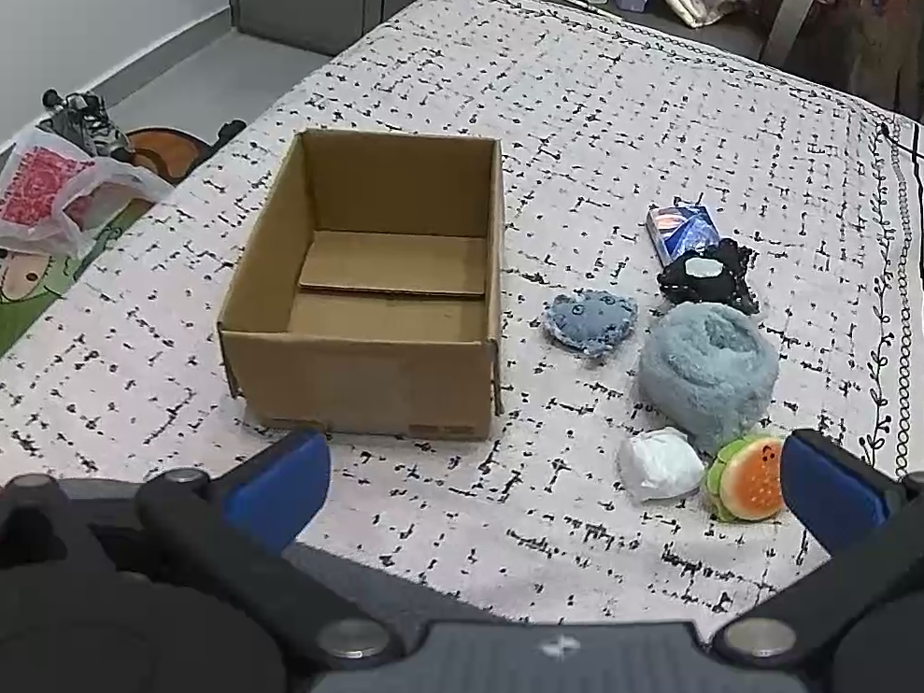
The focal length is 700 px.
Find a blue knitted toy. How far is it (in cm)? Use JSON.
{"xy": [707, 369], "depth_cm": 40.1}
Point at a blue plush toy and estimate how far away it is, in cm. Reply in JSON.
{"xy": [589, 322], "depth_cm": 48.1}
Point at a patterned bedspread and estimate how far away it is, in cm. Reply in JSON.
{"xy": [609, 116], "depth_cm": 72.6}
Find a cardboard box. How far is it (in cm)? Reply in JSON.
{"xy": [360, 318], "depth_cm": 48.0}
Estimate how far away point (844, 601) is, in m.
0.064
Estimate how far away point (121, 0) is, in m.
1.304
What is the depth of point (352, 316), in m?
0.479
